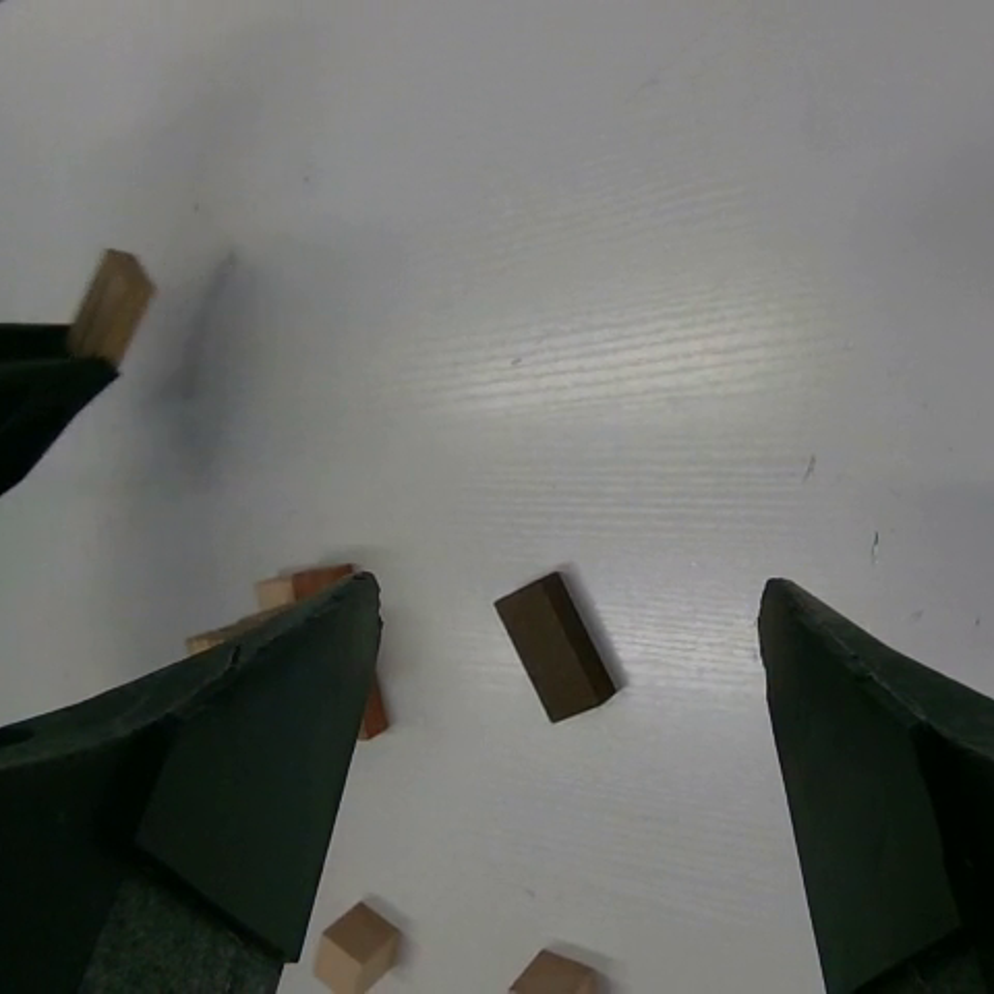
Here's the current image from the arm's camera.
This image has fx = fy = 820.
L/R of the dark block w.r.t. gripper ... left
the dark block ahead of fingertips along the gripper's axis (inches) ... 3.6
